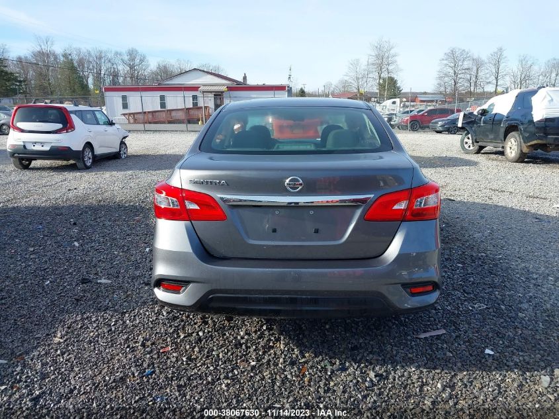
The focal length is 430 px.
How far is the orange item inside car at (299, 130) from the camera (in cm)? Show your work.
Opposite edges: (272, 129), (318, 129)
Actual size ≈ 38.0 cm
Size in pixels = 318 - 272 = 46 px
Depth = focal length · actual size / size in pixels = 430 · 38.0 / 46 = 355.2 cm
